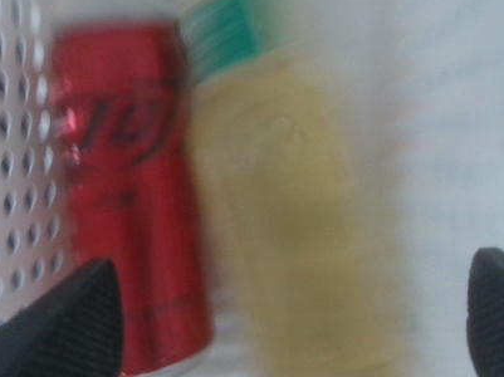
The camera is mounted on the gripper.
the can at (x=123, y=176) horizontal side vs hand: Left.
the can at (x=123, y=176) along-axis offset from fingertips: 4 inches.
